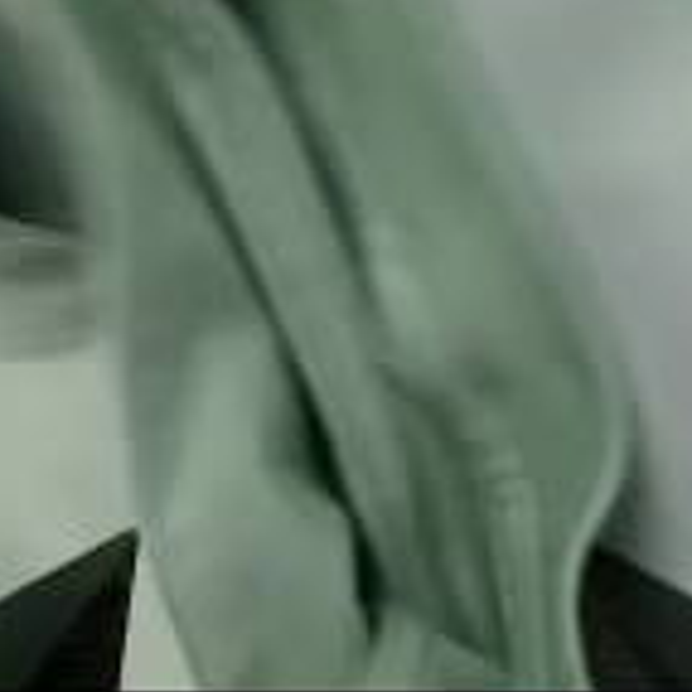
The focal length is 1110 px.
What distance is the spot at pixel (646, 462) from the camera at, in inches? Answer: 6 in
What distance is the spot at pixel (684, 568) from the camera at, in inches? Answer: 7 in
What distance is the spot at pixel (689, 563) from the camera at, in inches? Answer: 6 in
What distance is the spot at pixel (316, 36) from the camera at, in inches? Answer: 7 in
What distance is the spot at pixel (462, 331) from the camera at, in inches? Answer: 7 in
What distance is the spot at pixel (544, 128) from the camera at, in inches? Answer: 6 in
